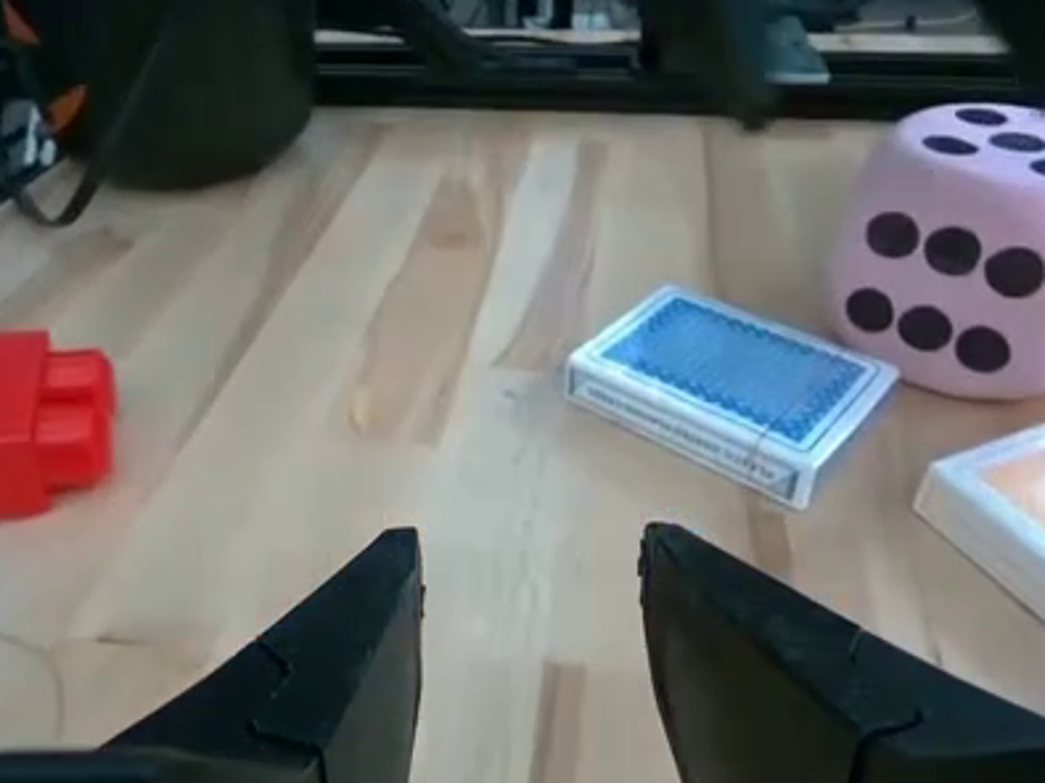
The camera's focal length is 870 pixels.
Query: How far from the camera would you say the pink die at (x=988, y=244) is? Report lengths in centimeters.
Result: 26.5
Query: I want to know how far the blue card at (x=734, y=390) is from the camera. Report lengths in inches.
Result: 11.0
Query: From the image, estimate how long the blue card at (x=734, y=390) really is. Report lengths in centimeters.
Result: 9.1
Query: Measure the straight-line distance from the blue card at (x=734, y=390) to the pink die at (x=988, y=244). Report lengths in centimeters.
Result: 8.8
